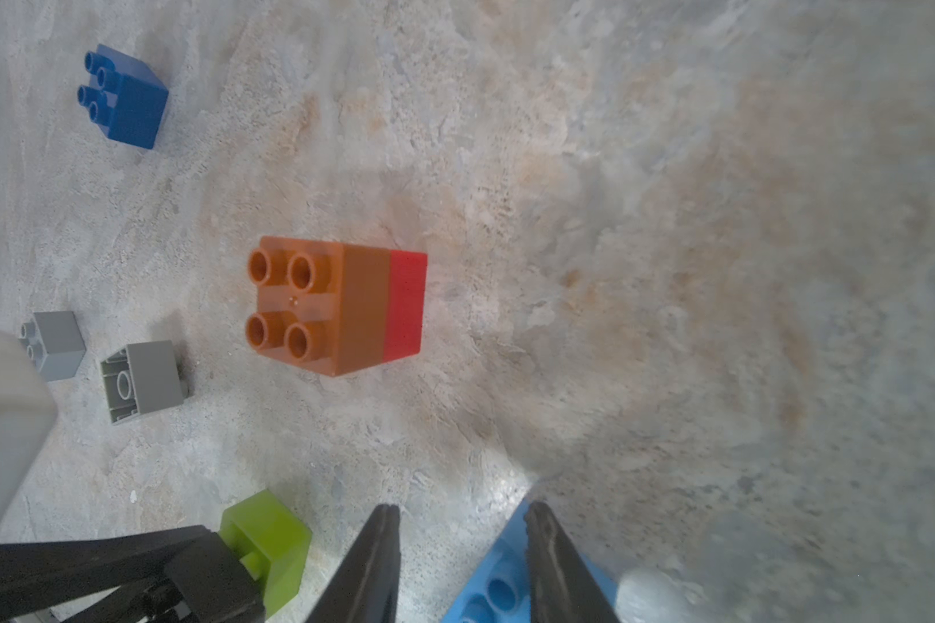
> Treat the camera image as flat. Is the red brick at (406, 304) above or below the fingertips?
Above
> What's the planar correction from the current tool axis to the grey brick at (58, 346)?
26.6 centimeters to the left / 5.3 centimeters down
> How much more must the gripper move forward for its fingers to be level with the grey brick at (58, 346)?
15.0 centimeters
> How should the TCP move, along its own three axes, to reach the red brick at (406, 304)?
1.7 centimeters to the left / 3.2 centimeters up / 4.4 centimeters forward
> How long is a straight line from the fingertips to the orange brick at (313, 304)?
6.2 centimeters
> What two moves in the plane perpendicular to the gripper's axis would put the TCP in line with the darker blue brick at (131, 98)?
16.5 centimeters to the left / 8.4 centimeters up
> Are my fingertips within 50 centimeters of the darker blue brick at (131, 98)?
Yes
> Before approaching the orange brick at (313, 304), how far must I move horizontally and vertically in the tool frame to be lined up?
3.9 centimeters to the left / 4.1 centimeters up
